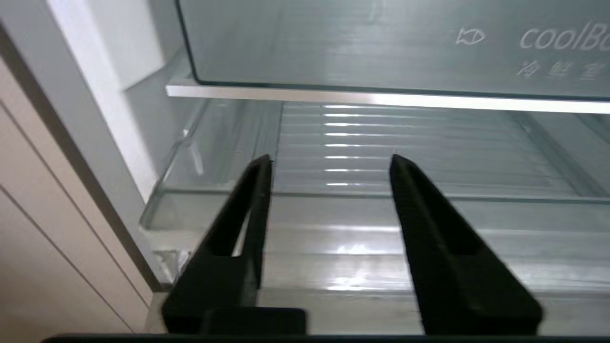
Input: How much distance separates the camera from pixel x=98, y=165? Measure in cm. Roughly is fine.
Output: 23 centimetres
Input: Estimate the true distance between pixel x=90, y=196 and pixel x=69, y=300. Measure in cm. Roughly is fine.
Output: 20 centimetres
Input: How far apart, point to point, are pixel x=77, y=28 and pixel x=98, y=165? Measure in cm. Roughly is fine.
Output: 10 centimetres
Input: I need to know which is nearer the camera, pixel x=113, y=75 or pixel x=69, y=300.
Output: pixel x=113, y=75
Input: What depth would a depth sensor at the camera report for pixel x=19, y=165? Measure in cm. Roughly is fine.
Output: 25 centimetres
